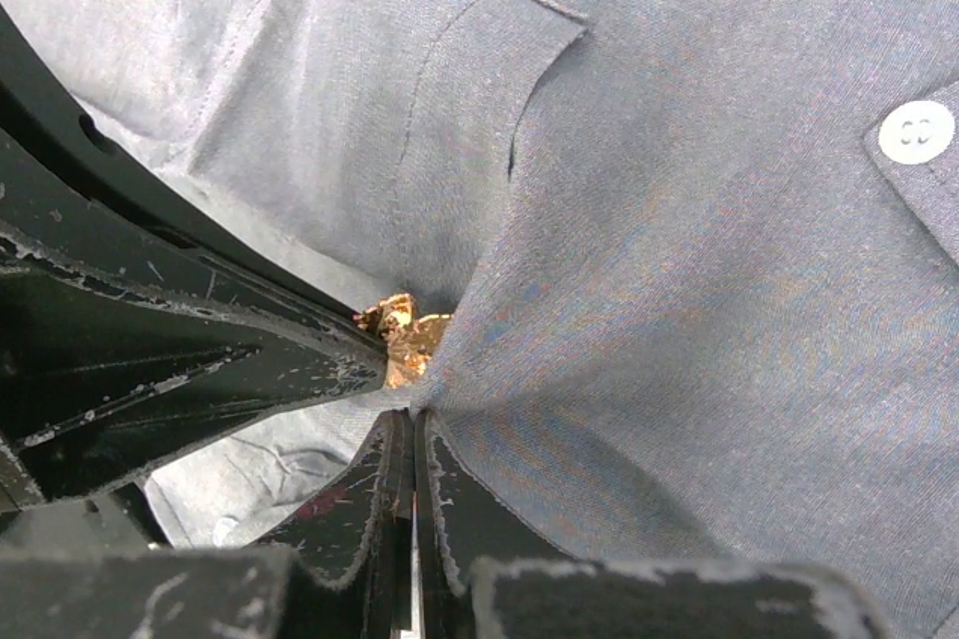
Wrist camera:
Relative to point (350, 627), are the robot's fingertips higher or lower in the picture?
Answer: higher
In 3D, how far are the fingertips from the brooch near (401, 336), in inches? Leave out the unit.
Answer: 0.9
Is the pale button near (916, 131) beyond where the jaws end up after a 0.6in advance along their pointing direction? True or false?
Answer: true
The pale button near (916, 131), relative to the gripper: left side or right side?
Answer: right
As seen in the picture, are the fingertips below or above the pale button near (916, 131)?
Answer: below
